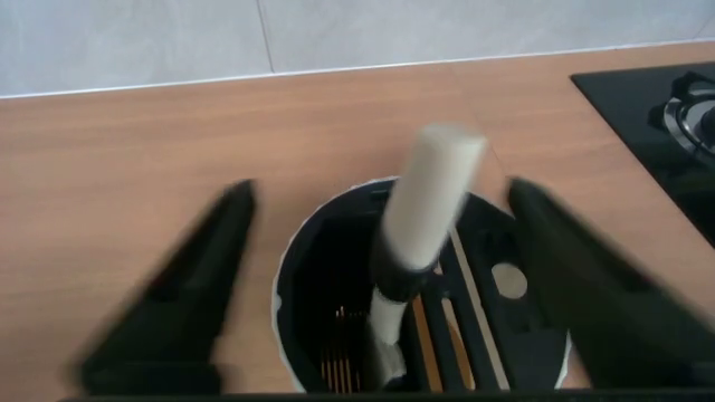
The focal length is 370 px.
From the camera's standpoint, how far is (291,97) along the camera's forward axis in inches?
23.25

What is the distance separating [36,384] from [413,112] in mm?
561

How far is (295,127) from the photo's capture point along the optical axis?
0.56 metres

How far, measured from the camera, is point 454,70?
60.9 centimetres

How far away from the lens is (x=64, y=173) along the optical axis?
493mm

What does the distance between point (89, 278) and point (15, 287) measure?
78 mm

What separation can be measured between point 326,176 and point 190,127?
0.24m

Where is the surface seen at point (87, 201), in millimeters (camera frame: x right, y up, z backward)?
(-349, 6, -465)

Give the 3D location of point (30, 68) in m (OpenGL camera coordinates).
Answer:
(-0.481, 0.202, -0.526)

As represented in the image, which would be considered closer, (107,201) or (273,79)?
(107,201)

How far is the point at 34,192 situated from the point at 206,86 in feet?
0.93

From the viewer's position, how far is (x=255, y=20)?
530 millimetres

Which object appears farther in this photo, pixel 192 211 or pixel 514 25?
pixel 514 25

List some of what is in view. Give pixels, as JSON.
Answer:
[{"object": "holder", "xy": [293, 268]}, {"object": "cream handle", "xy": [431, 195]}]

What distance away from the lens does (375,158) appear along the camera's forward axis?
519mm

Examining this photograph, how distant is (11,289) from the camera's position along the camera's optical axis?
0.39 metres

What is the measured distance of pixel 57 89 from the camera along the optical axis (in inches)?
23.48
